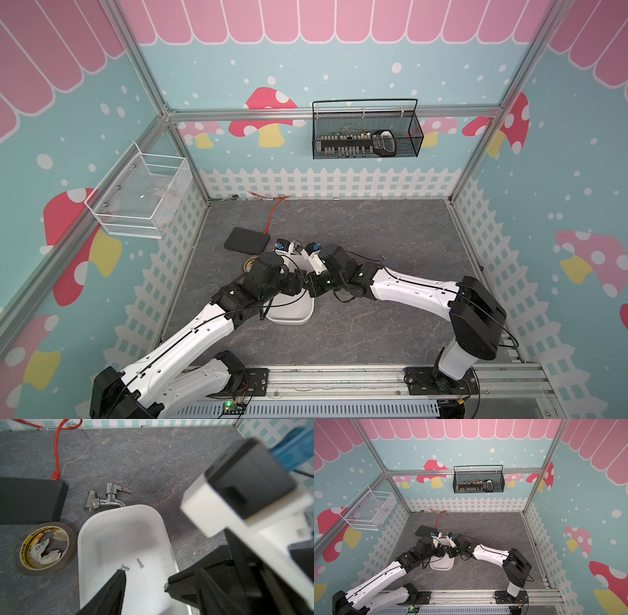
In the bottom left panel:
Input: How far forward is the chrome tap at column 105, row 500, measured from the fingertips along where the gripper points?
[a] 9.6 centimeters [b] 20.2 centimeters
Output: [b]
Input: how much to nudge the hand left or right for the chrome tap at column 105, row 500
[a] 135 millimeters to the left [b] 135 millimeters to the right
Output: [a]
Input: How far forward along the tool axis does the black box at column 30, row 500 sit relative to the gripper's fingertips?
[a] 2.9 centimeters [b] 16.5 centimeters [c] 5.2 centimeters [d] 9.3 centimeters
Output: [b]
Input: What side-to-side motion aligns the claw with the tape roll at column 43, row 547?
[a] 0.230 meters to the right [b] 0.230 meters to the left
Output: [b]
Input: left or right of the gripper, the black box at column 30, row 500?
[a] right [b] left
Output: [b]
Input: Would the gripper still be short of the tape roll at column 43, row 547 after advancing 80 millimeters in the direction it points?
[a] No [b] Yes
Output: [b]
